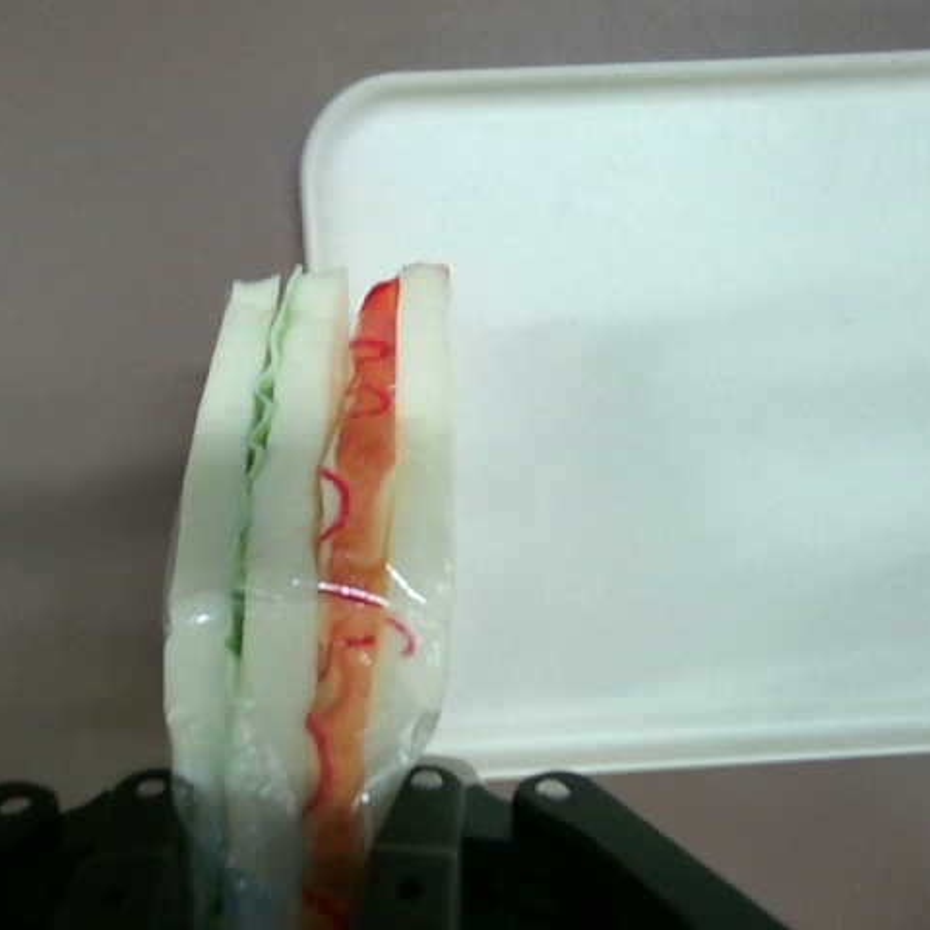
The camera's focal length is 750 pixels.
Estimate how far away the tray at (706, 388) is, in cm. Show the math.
Physical size ≈ 27.4 cm
Edge pixels: (655, 64), (686, 765)
Size in the image = √((686 - 655)² + (765 - 64)²) = 702 px
Depth = focal length × physical size / size in the image = 750 × 27.4 / 702 = 29.3 cm
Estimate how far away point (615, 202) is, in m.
0.269
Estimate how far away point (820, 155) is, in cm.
26.8
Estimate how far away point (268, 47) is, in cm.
25.6
